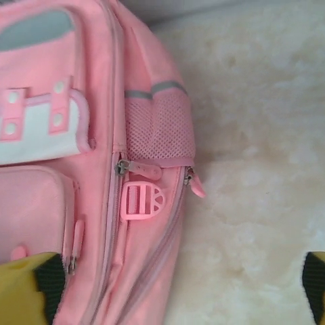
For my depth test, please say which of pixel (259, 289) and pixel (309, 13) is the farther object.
pixel (309, 13)
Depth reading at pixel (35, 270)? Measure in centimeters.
8.0
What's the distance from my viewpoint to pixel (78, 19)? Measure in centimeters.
28.2
